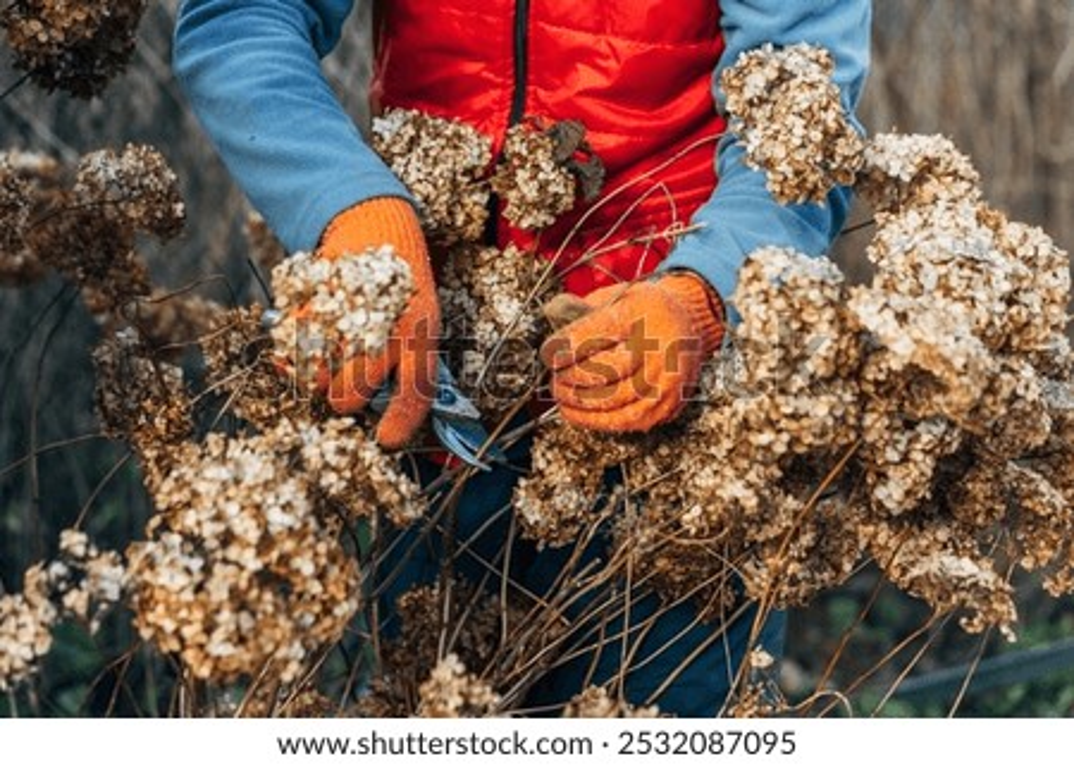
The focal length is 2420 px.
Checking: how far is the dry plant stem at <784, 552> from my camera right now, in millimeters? 1654 mm.
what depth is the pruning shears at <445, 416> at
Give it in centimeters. 171.2 cm.
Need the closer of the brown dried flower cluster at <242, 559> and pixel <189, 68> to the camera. The brown dried flower cluster at <242, 559>.
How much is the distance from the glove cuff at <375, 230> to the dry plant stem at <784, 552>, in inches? 14.3 in.
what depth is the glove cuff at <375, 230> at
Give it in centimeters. 170.0 cm.
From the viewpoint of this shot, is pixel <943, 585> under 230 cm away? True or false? True.
